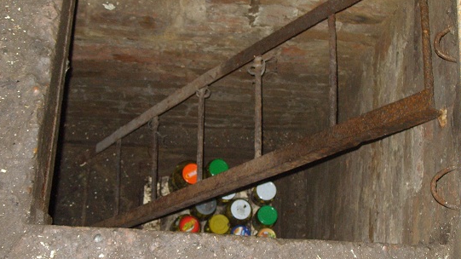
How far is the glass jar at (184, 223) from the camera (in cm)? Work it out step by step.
Endpoints: (172, 225), (201, 227)
Actual span: about 12.7 cm
Apparent span = sqrt((201 - 172)^2 + (227 - 225)^2) = 29 px
Focal length: about 750 px
Depth = focal length * actual span / apparent span = 750 * 12.7 / 29 = 328.4 cm
